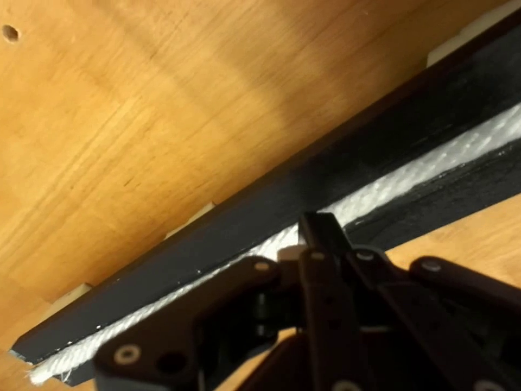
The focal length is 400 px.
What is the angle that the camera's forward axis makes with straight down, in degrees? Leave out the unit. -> 38
